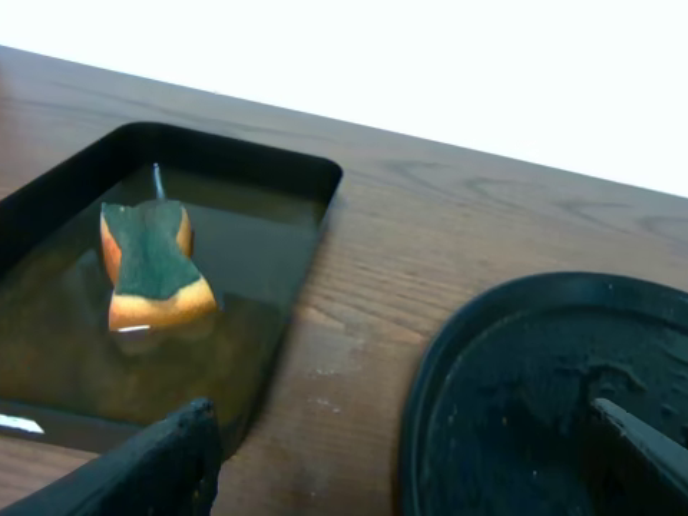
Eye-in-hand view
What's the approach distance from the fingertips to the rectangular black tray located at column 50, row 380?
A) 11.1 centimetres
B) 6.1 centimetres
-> A
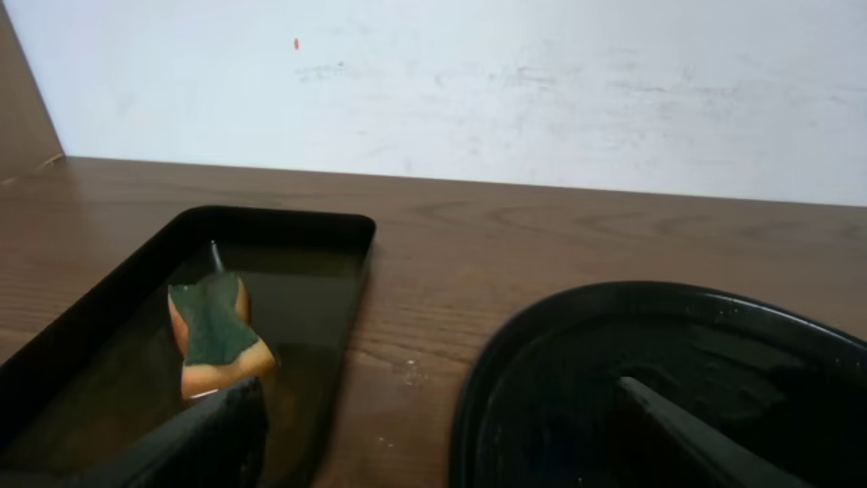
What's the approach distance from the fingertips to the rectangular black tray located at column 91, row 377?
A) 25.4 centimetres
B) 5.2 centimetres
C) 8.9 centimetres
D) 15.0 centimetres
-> D
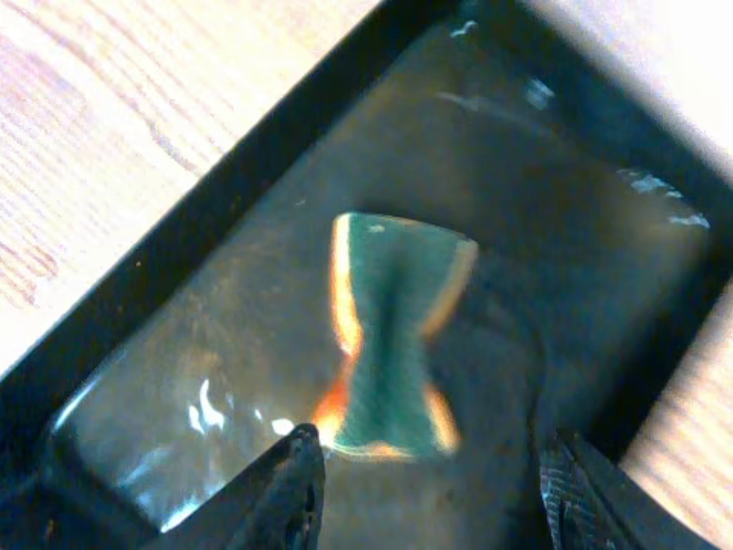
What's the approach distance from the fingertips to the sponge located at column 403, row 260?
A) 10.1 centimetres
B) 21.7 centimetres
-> A
